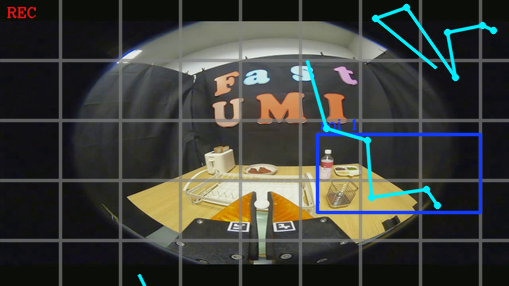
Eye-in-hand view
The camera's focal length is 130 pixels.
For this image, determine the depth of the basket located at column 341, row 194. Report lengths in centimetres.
30.3 cm.
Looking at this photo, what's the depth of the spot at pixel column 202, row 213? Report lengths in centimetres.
34.4 cm.
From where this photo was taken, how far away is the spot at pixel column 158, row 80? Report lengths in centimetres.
69.8 cm.
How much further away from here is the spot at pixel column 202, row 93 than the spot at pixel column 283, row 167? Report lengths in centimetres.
20.2 cm.
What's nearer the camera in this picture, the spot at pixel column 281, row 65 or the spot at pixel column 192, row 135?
The spot at pixel column 281, row 65.
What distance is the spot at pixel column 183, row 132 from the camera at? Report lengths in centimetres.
101.7 cm.
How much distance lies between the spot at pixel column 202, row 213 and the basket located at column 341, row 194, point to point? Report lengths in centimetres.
43.6 cm.
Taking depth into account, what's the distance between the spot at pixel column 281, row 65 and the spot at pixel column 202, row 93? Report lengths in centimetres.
75.7 cm.
